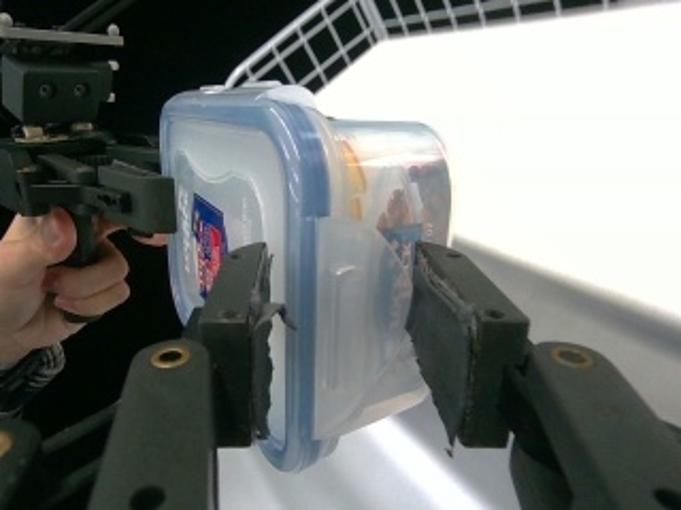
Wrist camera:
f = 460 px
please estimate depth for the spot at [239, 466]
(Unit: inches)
approximately 15.8 inches
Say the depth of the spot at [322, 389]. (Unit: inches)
approximately 4.0 inches
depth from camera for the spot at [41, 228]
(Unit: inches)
approximately 8.7 inches
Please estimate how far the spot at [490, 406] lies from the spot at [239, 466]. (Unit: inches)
approximately 14.9 inches
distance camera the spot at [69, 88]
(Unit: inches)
approximately 9.1 inches
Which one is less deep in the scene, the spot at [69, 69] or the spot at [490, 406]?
the spot at [490, 406]
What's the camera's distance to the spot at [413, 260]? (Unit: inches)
approximately 4.2 inches
